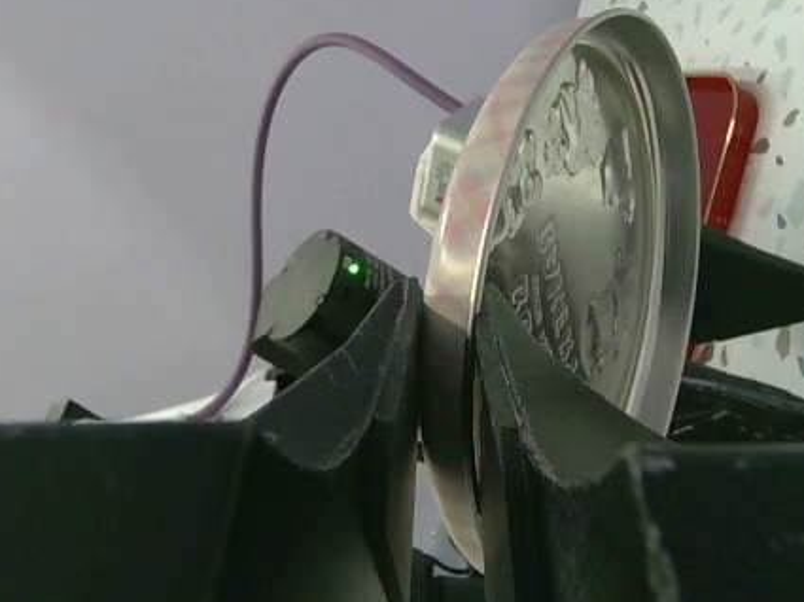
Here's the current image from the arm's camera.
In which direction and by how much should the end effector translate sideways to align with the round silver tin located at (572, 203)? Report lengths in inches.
1.3 to the right
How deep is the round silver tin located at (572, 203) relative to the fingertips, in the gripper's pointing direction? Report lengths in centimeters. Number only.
4.3
